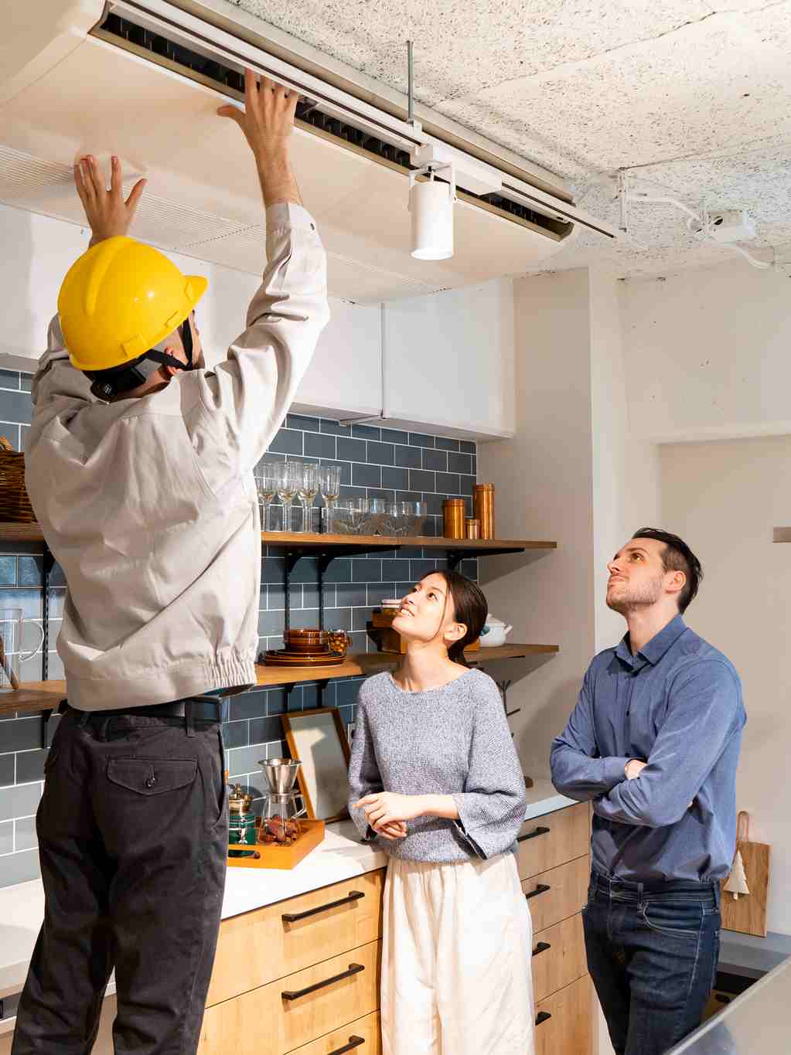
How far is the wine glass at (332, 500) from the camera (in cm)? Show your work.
Edges: (330, 466), (331, 534)
Physical size ≈ 21.3 cm
Apparent size = √((331 - 330)² + (534 - 466)²) = 68 px
Focal length ≈ 1110 px
Depth = focal length · physical size / apparent size = 1110 · 21.3 / 68 = 347.7 cm
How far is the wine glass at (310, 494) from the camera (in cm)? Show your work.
Edges: (311, 464), (311, 533)
Physical size ≈ 21.4 cm
Apparent size = 533 - 464 = 69 px
Depth = focal length · physical size / apparent size = 1110 · 21.4 / 69 = 344.3 cm
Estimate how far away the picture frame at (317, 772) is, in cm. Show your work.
Edges: (310, 709), (333, 820)
Physical size ≈ 36.7 cm
Apparent size = √((333 - 310)² + (820 - 709)²) = 113 px
Depth = focal length · physical size / apparent size = 1110 · 36.7 / 113 = 360.5 cm
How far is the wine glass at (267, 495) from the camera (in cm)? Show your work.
Edges: (269, 459), (270, 531)
Physical size ≈ 21.6 cm
Apparent size = √((270 - 269)² + (531 - 459)²) = 72 px
Depth = focal length · physical size / apparent size = 1110 · 21.6 / 72 = 333.0 cm
